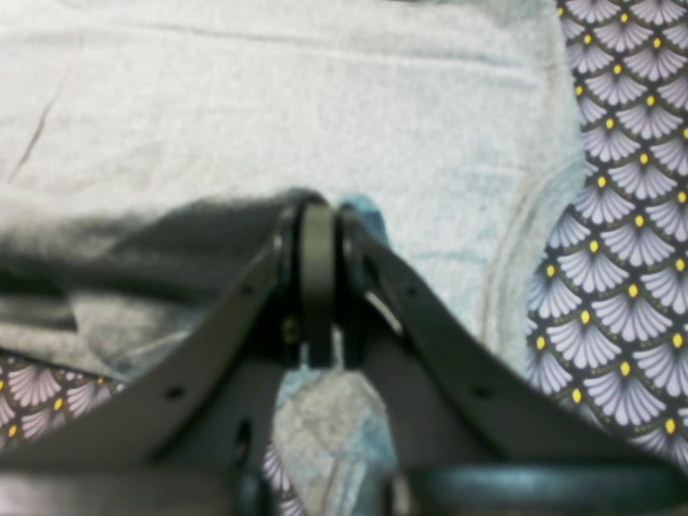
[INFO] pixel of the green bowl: Can't see any green bowl.
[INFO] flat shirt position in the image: (233, 107)
